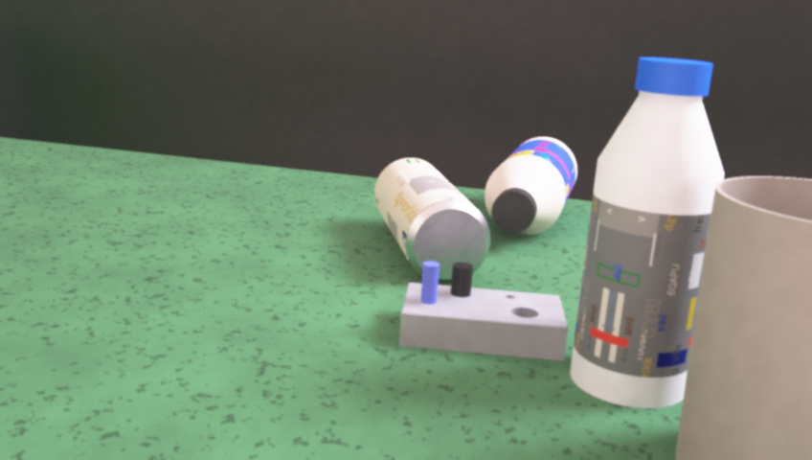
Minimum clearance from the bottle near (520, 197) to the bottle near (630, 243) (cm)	16.0
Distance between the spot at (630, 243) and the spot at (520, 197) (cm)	21.4
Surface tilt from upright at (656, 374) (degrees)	1
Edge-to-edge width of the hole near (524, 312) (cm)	1.4
